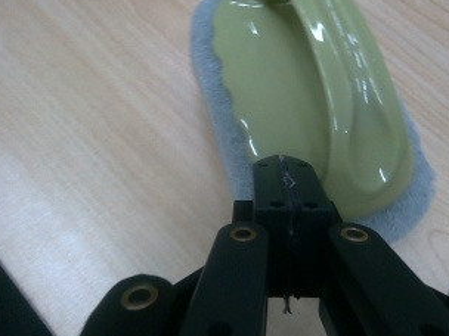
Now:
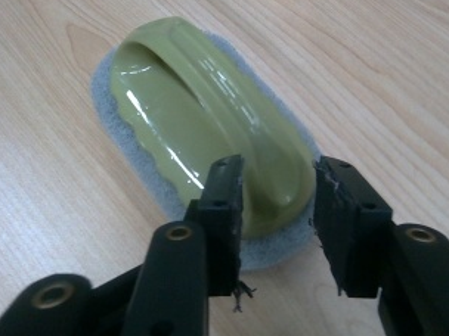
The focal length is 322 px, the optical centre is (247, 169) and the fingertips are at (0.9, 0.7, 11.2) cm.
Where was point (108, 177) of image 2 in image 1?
[188, 127]
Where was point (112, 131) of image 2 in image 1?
[200, 62]
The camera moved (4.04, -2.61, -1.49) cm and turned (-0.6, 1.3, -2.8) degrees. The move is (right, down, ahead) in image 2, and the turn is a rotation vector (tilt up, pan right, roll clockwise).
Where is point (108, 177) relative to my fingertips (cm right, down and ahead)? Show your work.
In image 1: (188, 127)
Lens distortion: small
Without the rotation = (188, 127) rotated by (0.6, -1.3, 2.8) degrees = (183, 120)
Parallax in x = 183 - 108 = 75 px
Pixels from centre = 183 - 247 = -64 px
Depth = (focal length × move right - pixels from centre × move ahead) / parallax = (322 × 4.04 - (-64) × (-1.49)) / 75 = (1300.88 - 95.36) / 75 = 1205.52 / 75 = 16.1 cm
Right of the camera = (x - centre x) × depth / focal length = (108 - 247) × 16.1 / 322 = -7.0 cm
Down from the camera = (y - centre y) × depth / focal length = (177 - 169) × 16.1 / 322 = 0.4 cm
Offset = (right, down, depth) - fingertips = (-7.0, 0.4, 16.1) - (0.9, 0.7, 11.2) = (-7.9, -0.3, 4.9) cm
Between the fingers? no
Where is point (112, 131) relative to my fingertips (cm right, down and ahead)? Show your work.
In image 1: (200, 62)
Lens distortion: small
Without the rotation = (200, 62) rotated by (0.6, -1.3, 2.8) degrees = (198, 56)
Parallax in x = 198 - 112 = 86 px
Pixels from centre = 198 - 247 = -49 px
Depth = (focal length × move right - pixels from centre × move ahead) / parallax = (322 × 4.04 - (-49) × (-1.49)) / 86 = (1300.88 - 73.01) / 86 = 1227.87 / 86 = 14.3 cm
Right of the camera = (x - centre x) × depth / focal length = (112 - 247) × 14.3 / 322 = -6.0 cm
Down from the camera = (y - centre y) × depth / focal length = (131 - 169) × 14.3 / 322 = -1.7 cm
Offset = (right, down, depth) - fingertips = (-6.0, -1.7, 14.3) - (0.9, 0.7, 11.2) = (-6.9, -2.4, 3.1) cm
Between the fingers? no
